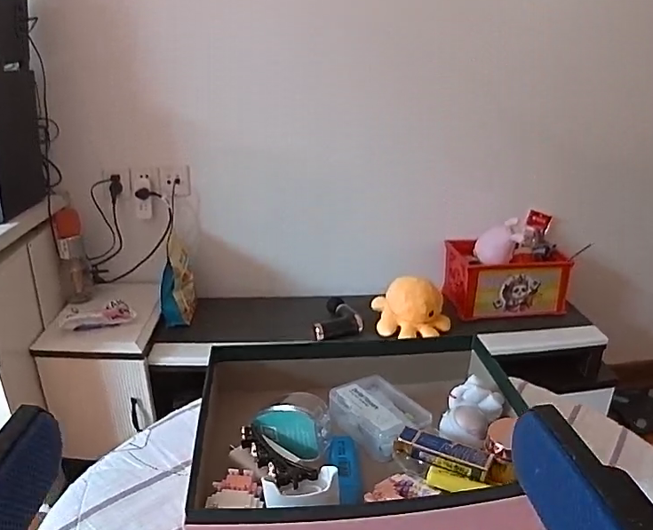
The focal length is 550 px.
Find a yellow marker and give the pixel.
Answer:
[456, 481]

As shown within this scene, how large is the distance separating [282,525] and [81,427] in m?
1.149

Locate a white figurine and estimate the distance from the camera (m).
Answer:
(473, 403), 0.477 m

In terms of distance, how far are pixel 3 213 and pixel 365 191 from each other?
3.189 feet

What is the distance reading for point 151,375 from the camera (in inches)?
49.32

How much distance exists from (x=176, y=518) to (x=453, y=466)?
0.725ft

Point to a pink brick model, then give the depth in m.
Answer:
(237, 485), 0.393 m

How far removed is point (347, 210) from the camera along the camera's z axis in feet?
5.107

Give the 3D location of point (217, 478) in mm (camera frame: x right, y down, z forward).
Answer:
(-87, 174, 416)

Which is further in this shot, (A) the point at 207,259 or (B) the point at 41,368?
(A) the point at 207,259

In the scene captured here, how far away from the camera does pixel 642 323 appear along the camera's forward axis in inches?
70.36

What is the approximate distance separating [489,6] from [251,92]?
734 millimetres

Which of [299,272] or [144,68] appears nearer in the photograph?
[144,68]

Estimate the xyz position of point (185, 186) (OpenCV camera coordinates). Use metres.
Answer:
(-0.395, -0.219, 1.491)

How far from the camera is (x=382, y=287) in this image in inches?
64.43

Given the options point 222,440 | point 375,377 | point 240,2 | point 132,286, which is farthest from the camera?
point 132,286

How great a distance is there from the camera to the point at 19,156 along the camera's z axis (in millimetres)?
1213

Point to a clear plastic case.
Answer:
(370, 409)

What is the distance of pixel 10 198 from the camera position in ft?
3.856

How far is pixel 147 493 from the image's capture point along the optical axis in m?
0.410

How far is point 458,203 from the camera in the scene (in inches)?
62.20
